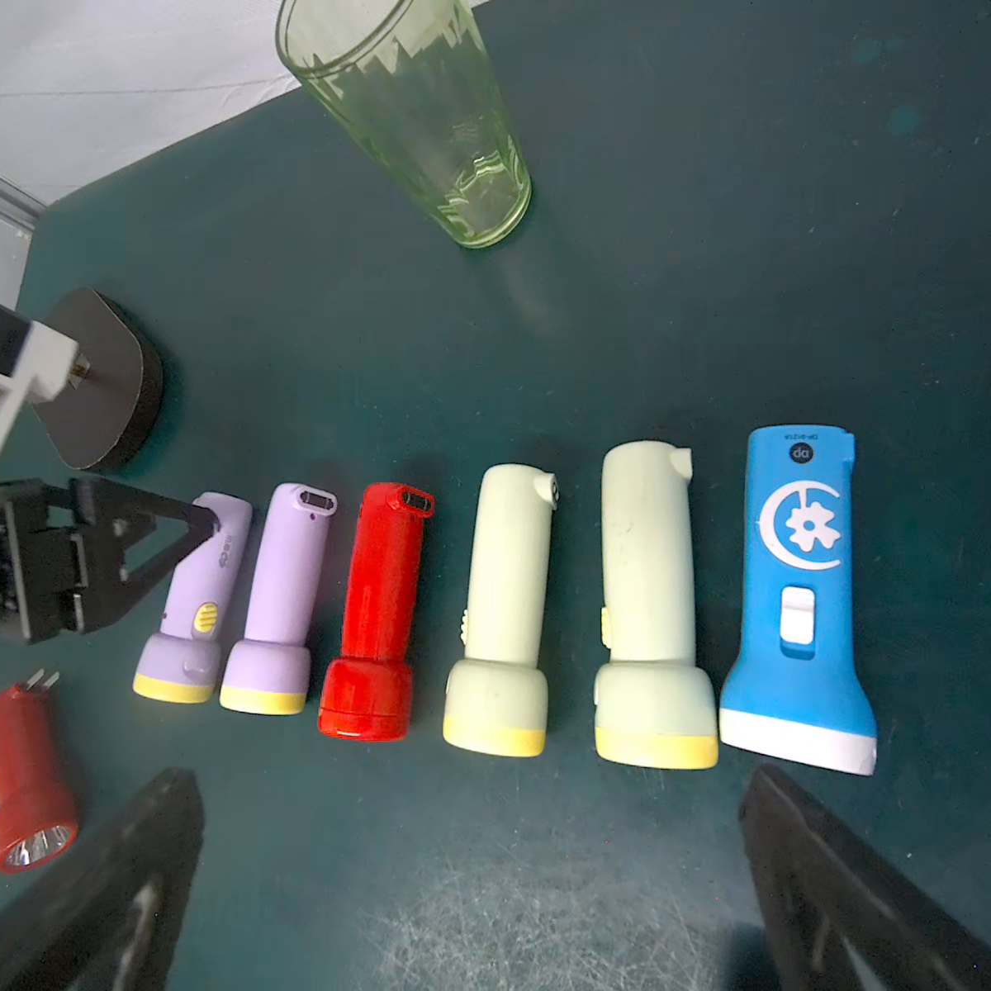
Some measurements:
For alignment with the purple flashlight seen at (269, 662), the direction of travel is left.
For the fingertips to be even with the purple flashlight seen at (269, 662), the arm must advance 6.8 inches.
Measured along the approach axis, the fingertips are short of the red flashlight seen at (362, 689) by 5.5 inches.
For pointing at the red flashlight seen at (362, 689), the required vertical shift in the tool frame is down.
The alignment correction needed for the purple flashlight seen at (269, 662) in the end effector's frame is 4.2 inches left and 5.2 inches down.
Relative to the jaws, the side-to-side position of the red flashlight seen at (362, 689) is 1.9 inches left.
